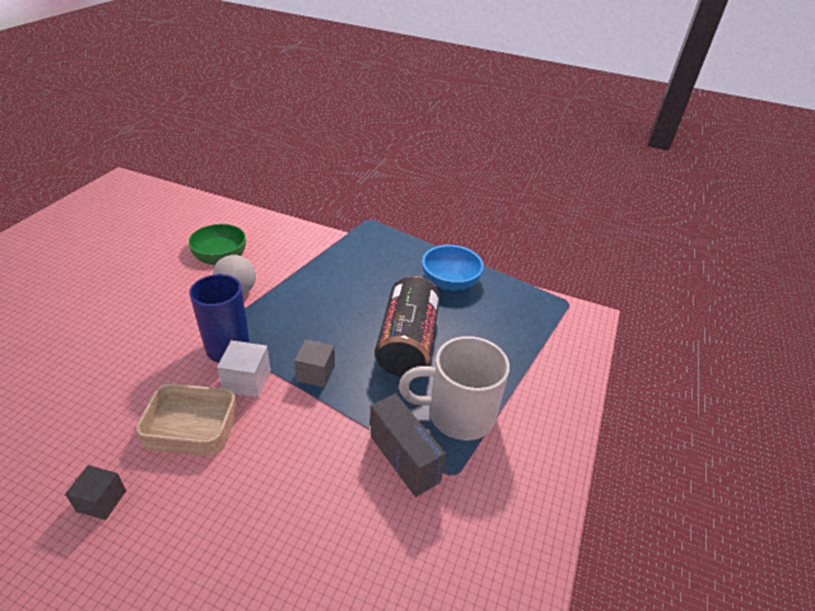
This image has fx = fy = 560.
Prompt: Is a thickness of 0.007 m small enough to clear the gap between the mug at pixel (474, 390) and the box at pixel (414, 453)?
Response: Yes

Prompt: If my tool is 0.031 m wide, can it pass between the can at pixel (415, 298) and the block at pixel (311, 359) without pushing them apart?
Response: Yes

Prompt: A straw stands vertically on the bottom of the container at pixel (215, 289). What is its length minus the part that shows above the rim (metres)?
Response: 0.091 m

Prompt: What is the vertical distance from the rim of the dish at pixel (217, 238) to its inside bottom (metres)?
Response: 0.020 m

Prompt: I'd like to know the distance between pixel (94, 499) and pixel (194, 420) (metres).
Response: 0.126 m

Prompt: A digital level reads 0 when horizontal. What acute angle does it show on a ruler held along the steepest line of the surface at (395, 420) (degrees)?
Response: 0 deg

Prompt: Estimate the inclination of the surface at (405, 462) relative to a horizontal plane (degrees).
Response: 89 deg

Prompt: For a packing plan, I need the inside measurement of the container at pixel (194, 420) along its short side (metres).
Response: 0.064 m

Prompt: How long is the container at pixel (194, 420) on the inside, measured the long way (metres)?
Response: 0.082 m

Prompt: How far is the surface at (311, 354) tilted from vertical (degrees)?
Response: 90 deg

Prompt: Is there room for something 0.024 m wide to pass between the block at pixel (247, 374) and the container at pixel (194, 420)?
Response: No

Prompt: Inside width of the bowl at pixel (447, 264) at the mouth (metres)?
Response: 0.081 m

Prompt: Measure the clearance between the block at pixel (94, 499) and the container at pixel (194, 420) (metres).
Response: 0.047 m

